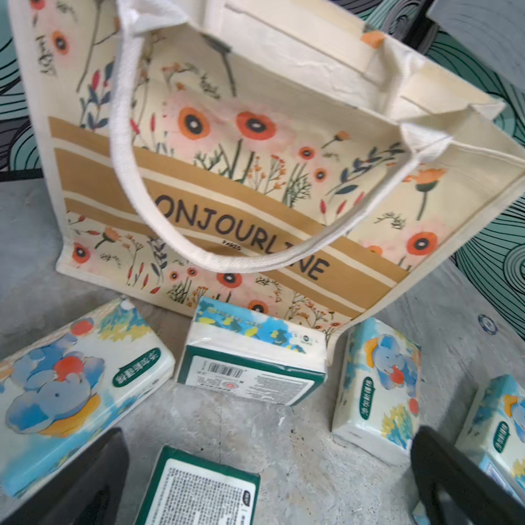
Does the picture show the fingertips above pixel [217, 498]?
Yes
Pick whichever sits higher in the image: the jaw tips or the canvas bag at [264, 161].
The canvas bag at [264, 161]
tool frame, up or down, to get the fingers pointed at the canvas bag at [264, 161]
Up
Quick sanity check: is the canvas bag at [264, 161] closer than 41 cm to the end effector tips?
Yes
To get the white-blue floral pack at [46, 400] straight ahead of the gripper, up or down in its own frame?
Down
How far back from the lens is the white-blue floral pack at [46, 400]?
~23.2 cm
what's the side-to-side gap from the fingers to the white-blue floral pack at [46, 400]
Left 17.7 cm
